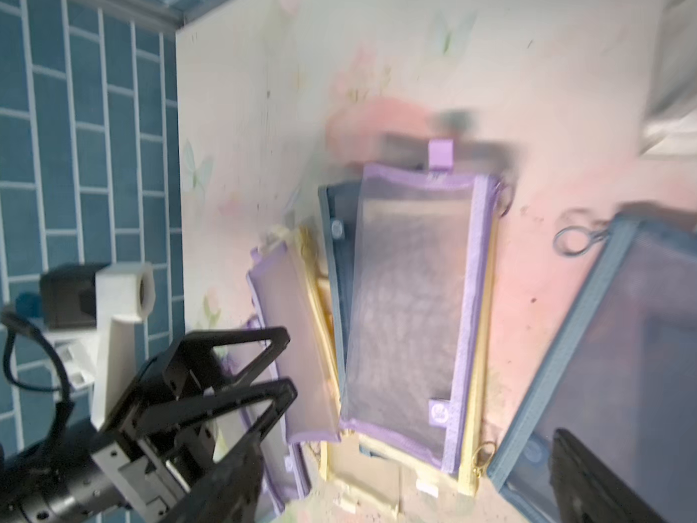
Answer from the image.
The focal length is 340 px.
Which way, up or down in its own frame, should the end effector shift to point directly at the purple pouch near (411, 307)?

Down.

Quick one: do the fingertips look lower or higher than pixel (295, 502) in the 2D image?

Higher.

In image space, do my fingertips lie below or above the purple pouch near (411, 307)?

Below.

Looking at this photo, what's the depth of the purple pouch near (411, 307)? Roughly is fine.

11 in.

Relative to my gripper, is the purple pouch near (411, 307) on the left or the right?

Right.

